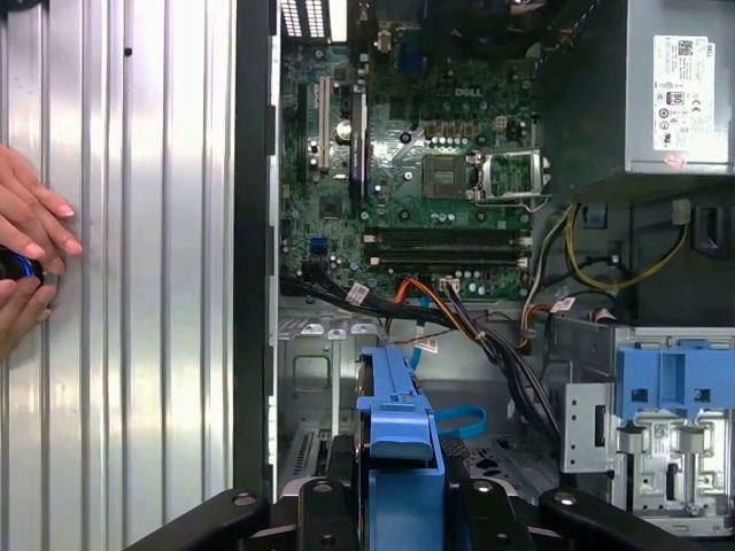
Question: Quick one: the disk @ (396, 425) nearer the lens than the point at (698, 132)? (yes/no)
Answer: Yes

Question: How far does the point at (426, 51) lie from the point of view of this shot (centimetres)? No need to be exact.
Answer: 39 centimetres

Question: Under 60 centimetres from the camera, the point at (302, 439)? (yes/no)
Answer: Yes

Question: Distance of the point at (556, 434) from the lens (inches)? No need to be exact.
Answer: 13 inches

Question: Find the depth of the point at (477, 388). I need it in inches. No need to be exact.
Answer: 19 inches

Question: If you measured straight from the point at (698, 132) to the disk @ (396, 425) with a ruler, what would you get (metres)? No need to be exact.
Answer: 0.32 metres

